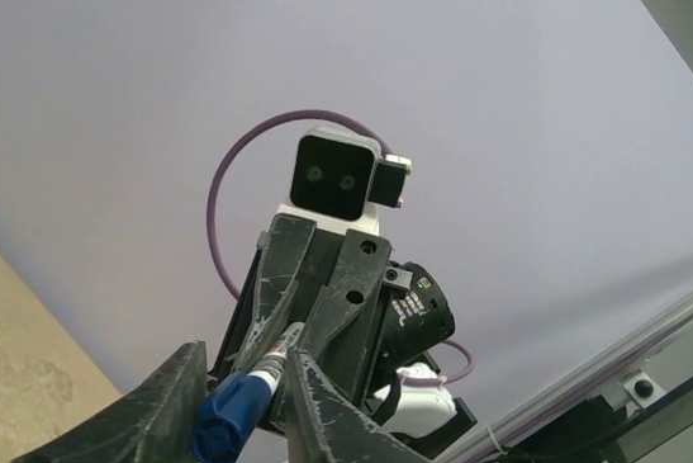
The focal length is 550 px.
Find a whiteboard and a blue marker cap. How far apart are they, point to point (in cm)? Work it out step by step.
Whiteboard: pixel (72, 97), depth ≈ 82.5 cm
Blue marker cap: pixel (232, 407), depth ≈ 12.5 cm
Offset across the image ≈ 41.5 cm
Depth offset = 82.5 − 12.5 = 70.0 cm
Distance = √(offset across the image² + depth offset²) = √(41.5² + 70.0²) = 81.4 cm
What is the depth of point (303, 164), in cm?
29.2
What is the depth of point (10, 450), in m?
0.63
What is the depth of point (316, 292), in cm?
24.7
